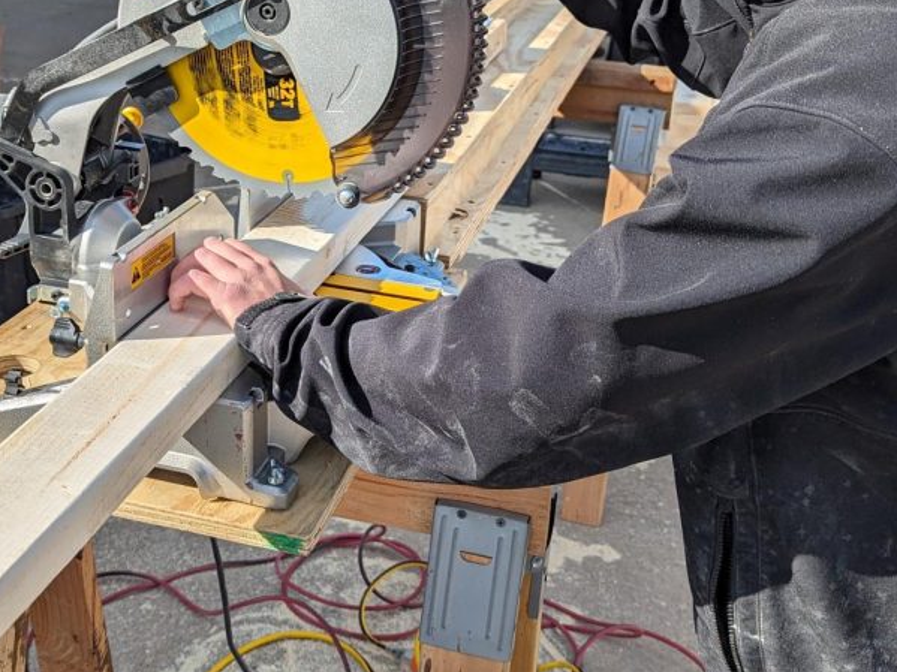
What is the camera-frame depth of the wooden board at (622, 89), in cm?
381.6
